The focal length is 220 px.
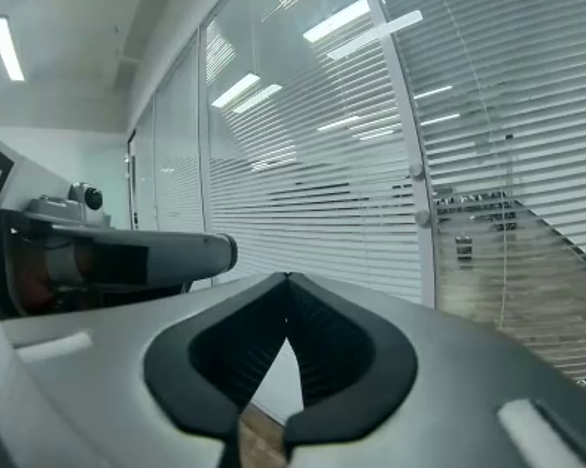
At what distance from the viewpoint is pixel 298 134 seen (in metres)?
0.59

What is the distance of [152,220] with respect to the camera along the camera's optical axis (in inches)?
74.26

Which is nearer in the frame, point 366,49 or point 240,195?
point 366,49

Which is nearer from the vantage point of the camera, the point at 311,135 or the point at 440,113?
the point at 440,113

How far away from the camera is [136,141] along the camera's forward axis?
2214mm

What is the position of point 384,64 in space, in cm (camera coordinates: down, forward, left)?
(-36.3, 37.9, -20.9)

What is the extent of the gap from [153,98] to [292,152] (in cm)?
192.6

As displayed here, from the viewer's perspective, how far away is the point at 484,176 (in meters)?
0.33

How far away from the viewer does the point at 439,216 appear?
39.5cm

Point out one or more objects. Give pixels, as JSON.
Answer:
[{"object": "cord", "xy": [503, 229]}]

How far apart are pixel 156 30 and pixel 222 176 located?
2372 mm

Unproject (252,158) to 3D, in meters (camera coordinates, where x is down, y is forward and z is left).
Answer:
(-0.261, 0.743, 0.145)

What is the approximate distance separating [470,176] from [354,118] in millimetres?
281

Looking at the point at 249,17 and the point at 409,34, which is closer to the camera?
the point at 409,34

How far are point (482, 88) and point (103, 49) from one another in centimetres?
377.6

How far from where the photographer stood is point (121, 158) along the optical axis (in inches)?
107.67

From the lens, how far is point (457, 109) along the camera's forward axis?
323mm

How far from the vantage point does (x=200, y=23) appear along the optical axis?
880 millimetres
